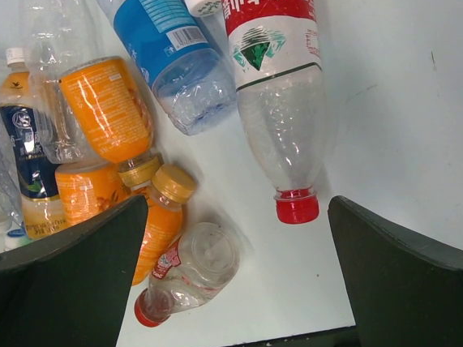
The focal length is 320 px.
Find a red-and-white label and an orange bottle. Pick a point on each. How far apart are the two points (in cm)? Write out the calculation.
Red-and-white label: pixel (269, 11), depth: about 19.3 cm
Orange bottle: pixel (172, 187), depth: about 28.7 cm
Gap across the image: about 13.9 cm
Depth gap = 28.7 - 19.3 = 9.4 cm
Distance = sqrt(gap across the image^2 + depth gap^2) = sqrt(13.9^2 + 9.4^2) = 16.8 cm
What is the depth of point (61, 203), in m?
0.353
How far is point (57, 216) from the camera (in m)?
0.353
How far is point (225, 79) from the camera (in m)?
0.243
